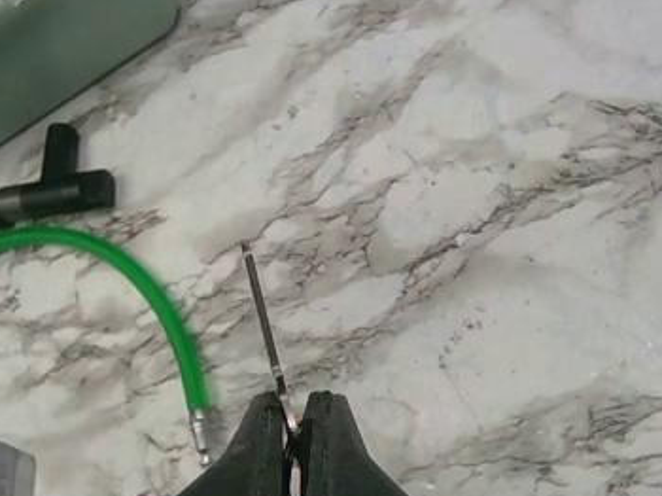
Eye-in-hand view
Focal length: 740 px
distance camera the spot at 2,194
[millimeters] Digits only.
487
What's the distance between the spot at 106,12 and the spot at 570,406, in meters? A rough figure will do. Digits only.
0.35
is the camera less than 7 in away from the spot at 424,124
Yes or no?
No.
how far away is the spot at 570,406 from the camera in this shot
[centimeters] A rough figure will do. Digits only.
35
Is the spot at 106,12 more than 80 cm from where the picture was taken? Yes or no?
No.
